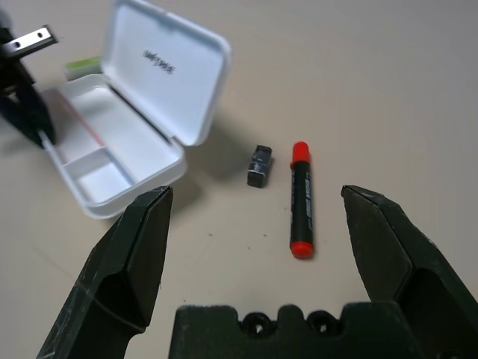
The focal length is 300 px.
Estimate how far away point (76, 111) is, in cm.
31.2
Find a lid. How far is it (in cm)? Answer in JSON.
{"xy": [166, 63], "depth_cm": 25.7}
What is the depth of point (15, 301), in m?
0.206
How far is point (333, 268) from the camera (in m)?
0.224
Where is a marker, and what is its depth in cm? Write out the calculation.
Position in the image: (301, 201)
Opposite edges: (291, 200), (311, 200)
Size in pixels = 311 - 291 = 20 px
True size ≈ 1.7 cm
Distance = focal length × true size / size in pixels = 300 × 1.7 / 20 = 25.5 cm
